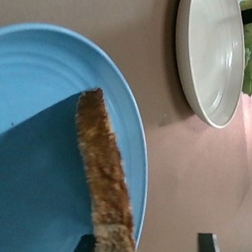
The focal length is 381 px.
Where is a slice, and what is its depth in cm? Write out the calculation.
Position in the image: (107, 214)
Edge pixels: (91, 213), (131, 208)
Span in pixels = √((131 - 91)² + (213 - 208)²) = 40 px
Physical span ≈ 1.7 cm
Distance = focal length · physical span / span in pixels = 381 · 1.7 / 40 = 16.2 cm
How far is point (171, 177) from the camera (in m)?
0.41
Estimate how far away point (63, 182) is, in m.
0.25
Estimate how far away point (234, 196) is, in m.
0.63
